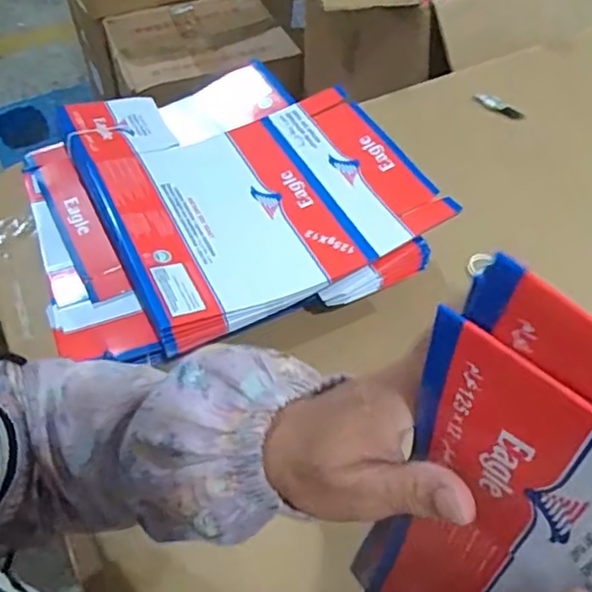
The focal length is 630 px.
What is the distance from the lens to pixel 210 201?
61.4 centimetres

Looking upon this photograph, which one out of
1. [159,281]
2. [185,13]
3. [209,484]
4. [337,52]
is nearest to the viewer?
[209,484]

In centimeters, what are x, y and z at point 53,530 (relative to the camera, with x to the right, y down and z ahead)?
(-14.8, 14.4, 38.2)

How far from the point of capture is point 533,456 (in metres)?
0.201

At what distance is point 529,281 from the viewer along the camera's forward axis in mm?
163

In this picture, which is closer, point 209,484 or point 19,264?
point 209,484

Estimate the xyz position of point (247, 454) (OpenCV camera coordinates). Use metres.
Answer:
(-0.023, 0.075, 0.295)

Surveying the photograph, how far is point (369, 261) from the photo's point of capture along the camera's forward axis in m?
0.564

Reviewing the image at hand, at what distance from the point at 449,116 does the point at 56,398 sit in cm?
69.6

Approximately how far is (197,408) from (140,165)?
376 millimetres

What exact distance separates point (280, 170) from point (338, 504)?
0.432 metres

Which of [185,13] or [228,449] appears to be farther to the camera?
[185,13]

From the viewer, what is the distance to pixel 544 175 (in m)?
0.871

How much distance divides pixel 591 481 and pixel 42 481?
0.298 m

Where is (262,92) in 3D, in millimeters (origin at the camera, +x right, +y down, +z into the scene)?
(-41, -249, 768)

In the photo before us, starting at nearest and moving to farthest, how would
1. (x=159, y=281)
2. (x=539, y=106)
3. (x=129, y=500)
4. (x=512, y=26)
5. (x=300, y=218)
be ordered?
(x=129, y=500), (x=159, y=281), (x=300, y=218), (x=539, y=106), (x=512, y=26)

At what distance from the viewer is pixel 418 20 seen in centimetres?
95.4

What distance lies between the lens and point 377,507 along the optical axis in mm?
251

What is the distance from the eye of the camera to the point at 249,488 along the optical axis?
297mm

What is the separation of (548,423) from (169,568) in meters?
0.373

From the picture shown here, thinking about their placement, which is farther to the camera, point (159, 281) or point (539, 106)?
point (539, 106)

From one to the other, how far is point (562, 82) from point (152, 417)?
0.766 metres

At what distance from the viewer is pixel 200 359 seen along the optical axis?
337 millimetres
